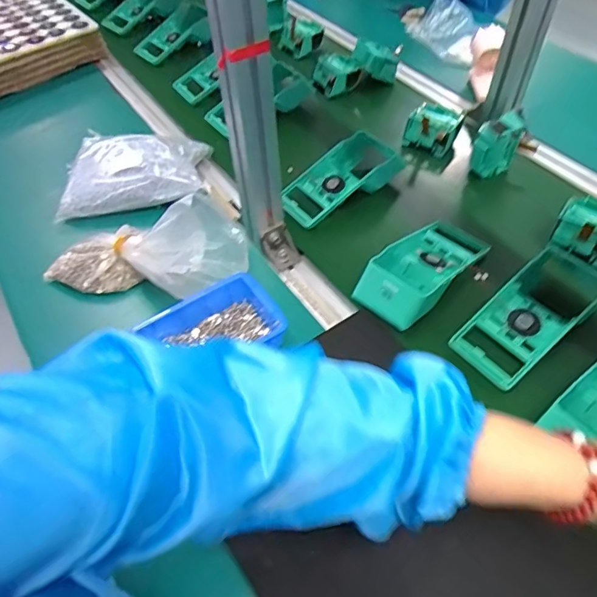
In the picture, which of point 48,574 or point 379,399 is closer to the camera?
point 48,574

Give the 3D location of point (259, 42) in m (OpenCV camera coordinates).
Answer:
(-0.036, -0.237, 0.448)

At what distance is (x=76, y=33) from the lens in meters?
0.947

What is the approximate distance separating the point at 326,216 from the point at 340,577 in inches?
17.39

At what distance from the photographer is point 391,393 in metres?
0.300

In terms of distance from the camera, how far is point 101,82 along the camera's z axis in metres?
0.952

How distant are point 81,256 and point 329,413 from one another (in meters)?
0.442

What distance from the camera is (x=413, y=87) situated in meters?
0.896

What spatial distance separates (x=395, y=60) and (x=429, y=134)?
0.204m

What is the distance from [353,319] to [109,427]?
348 millimetres

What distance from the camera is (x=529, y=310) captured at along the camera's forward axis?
1.829 feet

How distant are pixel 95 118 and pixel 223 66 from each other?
1.831 ft

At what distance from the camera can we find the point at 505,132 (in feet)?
2.221

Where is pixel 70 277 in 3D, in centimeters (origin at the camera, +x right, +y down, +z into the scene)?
(-28.3, -2.6, 60.1)

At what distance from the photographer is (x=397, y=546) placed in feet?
1.282

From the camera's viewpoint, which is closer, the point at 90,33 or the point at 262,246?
the point at 262,246

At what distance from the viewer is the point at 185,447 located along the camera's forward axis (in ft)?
0.839

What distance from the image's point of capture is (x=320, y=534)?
401 millimetres

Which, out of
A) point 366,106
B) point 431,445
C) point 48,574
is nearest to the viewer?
point 48,574

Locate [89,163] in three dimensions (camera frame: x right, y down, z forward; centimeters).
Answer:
(-30.7, -19.8, 71.1)

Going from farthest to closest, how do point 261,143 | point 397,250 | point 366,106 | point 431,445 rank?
1. point 366,106
2. point 397,250
3. point 261,143
4. point 431,445

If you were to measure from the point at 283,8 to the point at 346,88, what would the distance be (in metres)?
0.311

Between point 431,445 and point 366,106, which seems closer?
point 431,445
